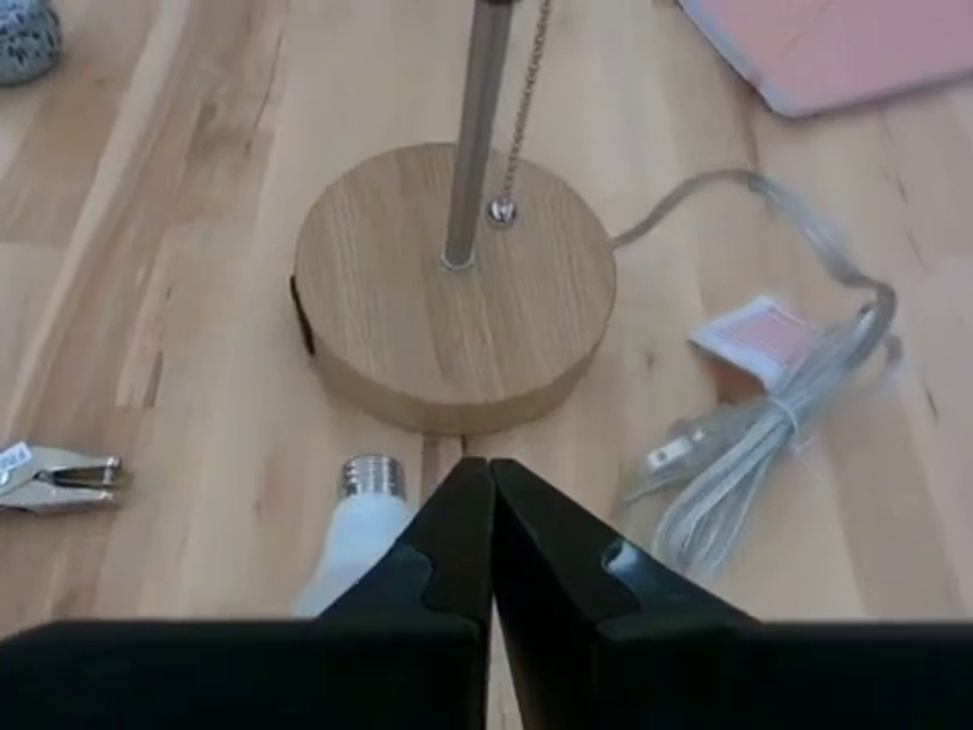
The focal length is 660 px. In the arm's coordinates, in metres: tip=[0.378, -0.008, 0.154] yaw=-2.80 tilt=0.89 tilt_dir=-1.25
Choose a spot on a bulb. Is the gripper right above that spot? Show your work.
Bulb: at (371, 514)
Where the gripper would land: (446, 630)
Error right in the image ≈ -0.027 m
Error up in the image ≈ 0.033 m
Image right, in the arm's axes = (cos(yaw), sin(yaw)) = (cos(-2.80), sin(-2.80)) = (-0.942, -0.335)
Image up, in the arm's axes = (-sin(yaw), cos(yaw)) = (0.335, -0.942)
Move = error right * image right + error up * image up = -0.027 * (-0.942, -0.335) + 0.033 * (0.335, -0.942) = (0.036, -0.022) m
New position = tip + move = (0.378, -0.008) + (0.036, -0.022) = (0.414, -0.030) m
Distance to move = sqrt(0.036^2 + (-0.022)^2) = 0.042 m
Lined up (within 0.02 m)? 0.042 >= 0.02, so no
